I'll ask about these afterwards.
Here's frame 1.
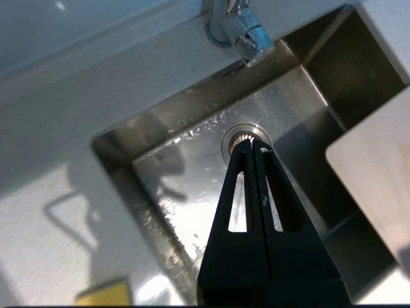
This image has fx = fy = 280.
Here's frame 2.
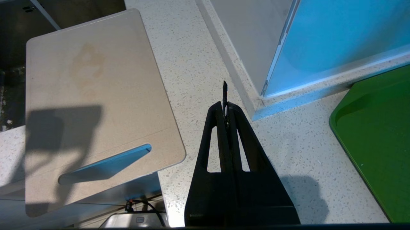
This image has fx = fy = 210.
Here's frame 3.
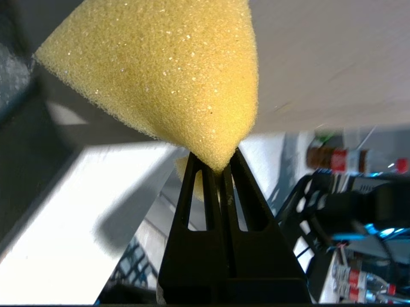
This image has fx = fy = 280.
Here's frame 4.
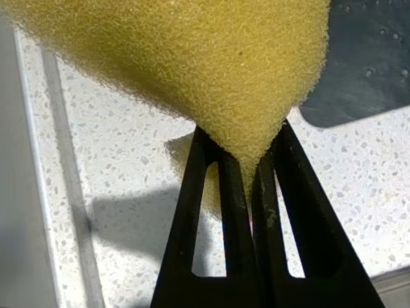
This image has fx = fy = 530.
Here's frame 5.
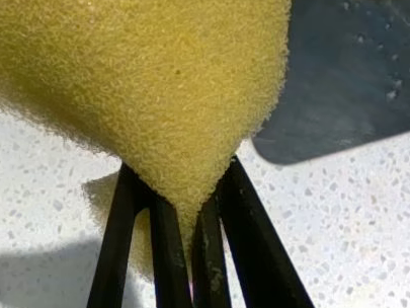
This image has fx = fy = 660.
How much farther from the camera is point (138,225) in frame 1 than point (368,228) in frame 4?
60 mm
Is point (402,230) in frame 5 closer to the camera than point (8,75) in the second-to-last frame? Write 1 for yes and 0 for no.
0
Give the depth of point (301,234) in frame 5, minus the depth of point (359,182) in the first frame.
-77 mm
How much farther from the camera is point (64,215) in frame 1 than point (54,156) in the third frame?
173 mm
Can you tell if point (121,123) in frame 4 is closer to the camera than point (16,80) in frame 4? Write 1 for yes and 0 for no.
0
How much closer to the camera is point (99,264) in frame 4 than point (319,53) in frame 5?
349 mm
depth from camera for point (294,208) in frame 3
491 mm
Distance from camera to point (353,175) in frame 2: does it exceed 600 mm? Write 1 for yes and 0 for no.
0
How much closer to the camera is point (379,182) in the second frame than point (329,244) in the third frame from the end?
181 mm
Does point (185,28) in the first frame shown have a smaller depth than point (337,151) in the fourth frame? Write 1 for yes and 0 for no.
0
